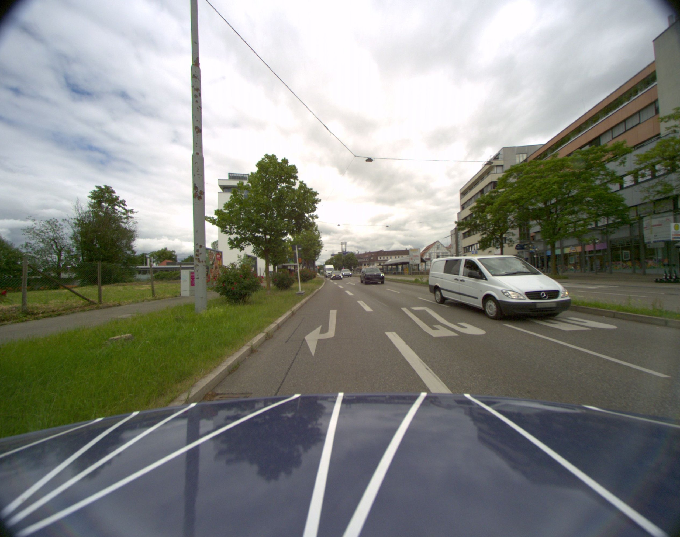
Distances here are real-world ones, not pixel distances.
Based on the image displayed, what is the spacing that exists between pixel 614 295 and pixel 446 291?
10965 mm

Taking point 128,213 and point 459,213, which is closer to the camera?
point 128,213

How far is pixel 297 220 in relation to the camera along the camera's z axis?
15208mm

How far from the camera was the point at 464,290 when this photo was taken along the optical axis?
8.09m

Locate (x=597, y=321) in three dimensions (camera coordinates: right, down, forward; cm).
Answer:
(711, 145, 671)

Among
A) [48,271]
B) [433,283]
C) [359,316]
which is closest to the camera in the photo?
[359,316]

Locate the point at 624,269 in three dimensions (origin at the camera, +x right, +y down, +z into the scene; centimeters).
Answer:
(3290, 10, 2802)

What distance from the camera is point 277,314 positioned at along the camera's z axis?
840 cm

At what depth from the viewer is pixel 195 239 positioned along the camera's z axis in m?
7.87

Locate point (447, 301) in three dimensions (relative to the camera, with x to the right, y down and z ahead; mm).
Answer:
(4100, 1262, 9289)

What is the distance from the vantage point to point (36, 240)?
96.1ft

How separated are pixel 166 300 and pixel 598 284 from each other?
29670mm

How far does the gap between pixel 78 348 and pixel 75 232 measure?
1532 inches

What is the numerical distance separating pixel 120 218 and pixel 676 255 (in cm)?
7008

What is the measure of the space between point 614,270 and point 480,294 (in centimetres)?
3624

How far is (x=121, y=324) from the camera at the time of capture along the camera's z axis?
6913mm

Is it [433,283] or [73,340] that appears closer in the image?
[73,340]

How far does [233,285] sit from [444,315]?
7.86 metres

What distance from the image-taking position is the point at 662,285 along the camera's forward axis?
16.4m

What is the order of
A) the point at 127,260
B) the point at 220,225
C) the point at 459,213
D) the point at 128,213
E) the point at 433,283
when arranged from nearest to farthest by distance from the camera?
1. the point at 433,283
2. the point at 220,225
3. the point at 127,260
4. the point at 128,213
5. the point at 459,213

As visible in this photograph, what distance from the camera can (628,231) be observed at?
27.5m

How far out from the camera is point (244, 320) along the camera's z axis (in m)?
7.38

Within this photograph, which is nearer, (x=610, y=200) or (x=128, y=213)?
(x=610, y=200)
